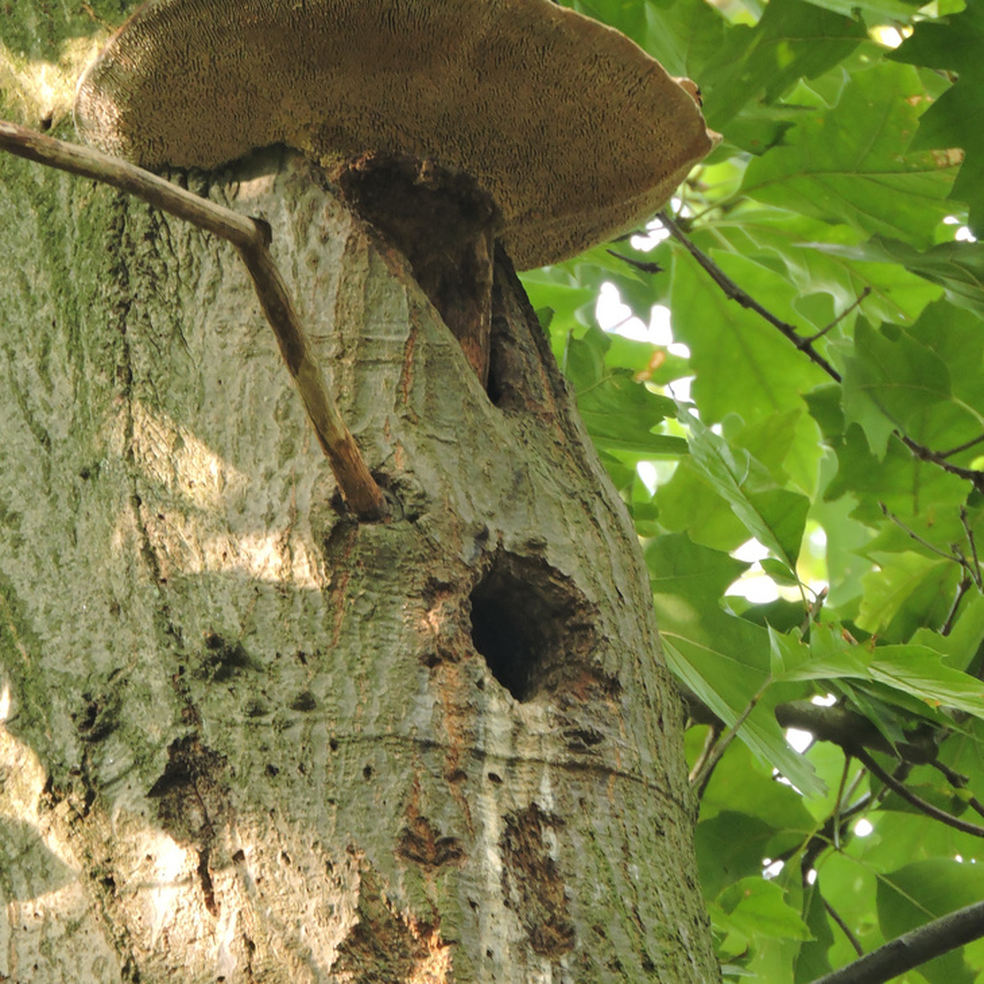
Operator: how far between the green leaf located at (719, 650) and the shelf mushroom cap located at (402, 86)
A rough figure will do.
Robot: 35 centimeters
